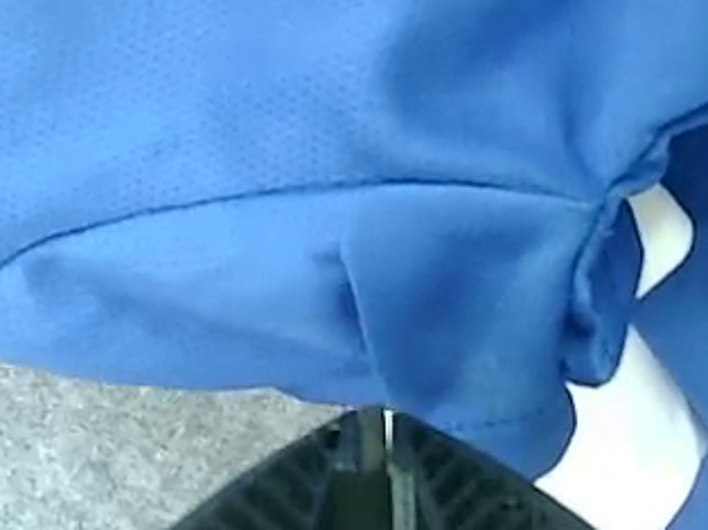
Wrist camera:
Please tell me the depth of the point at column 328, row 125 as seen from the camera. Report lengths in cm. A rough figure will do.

13 centimetres

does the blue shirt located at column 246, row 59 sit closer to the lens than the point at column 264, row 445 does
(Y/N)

Y

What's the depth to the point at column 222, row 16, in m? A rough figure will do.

0.13 metres

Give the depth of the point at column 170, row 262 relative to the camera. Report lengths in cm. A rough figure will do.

14 centimetres

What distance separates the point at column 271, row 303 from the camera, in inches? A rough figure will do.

5 inches

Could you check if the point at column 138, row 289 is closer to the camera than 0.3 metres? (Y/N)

Y

